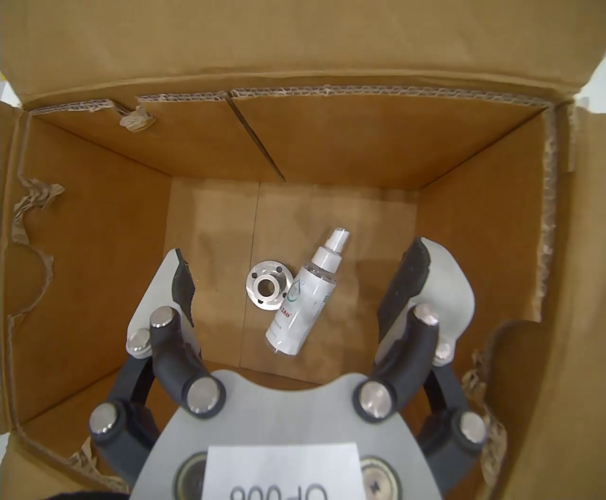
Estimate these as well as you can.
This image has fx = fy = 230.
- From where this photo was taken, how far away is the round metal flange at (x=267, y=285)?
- 251mm
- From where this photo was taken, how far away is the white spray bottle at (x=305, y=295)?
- 209mm
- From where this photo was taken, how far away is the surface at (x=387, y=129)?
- 131mm
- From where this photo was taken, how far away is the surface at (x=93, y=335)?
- 208mm
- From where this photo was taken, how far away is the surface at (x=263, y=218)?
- 261mm
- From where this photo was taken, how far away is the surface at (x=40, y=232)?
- 160mm
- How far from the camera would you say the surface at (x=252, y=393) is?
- 59mm
